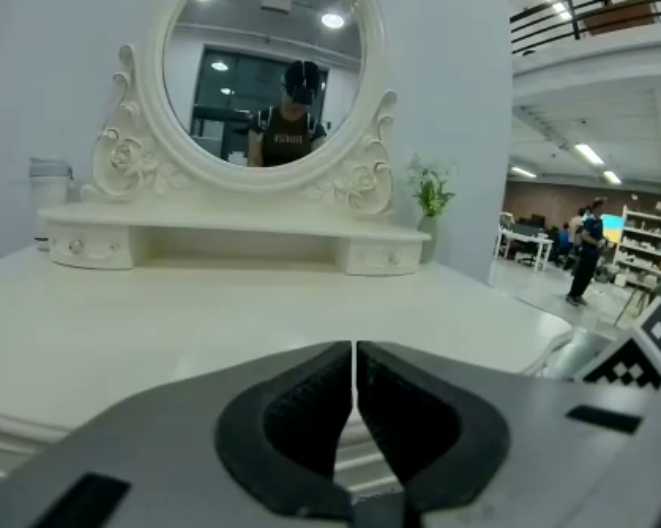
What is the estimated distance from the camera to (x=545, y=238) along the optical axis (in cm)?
404.2

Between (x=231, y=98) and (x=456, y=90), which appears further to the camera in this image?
(x=456, y=90)

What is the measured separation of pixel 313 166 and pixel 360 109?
0.573 ft

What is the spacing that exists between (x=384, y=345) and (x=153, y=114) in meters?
0.538

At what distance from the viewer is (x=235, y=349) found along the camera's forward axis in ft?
0.764

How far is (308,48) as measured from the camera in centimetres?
41.3

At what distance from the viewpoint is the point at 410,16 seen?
1.355ft

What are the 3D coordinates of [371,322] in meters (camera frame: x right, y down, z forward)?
(0.053, 0.078, 0.310)

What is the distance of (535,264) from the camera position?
13.563 ft

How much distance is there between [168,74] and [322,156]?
381 mm

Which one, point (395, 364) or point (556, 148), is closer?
point (395, 364)

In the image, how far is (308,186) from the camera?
49.0cm

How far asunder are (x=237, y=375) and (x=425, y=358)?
0.072 meters

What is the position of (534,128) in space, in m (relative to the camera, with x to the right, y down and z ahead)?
(3.130, -1.968, 2.503)

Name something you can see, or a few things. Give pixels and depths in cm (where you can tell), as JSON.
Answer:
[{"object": "oval mirror", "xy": [261, 55]}, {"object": "tabletop", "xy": [160, 323], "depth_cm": 24.3}]

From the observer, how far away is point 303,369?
88mm

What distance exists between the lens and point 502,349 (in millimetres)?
253
